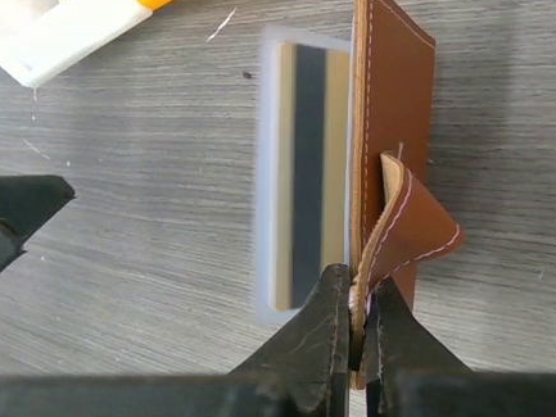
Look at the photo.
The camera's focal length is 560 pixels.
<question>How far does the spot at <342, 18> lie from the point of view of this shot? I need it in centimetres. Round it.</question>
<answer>It's about 26 centimetres away.</answer>
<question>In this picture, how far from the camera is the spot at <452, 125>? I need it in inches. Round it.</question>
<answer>That's 9 inches.</answer>
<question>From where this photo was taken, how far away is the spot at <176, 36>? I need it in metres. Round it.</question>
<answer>Around 0.34 metres.</answer>
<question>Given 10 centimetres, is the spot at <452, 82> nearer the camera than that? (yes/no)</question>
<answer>No.</answer>
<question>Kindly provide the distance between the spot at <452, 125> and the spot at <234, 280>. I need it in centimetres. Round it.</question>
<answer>Roughly 14 centimetres in a straight line.</answer>
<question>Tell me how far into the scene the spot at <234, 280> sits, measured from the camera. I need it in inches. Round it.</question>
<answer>Around 12 inches.</answer>
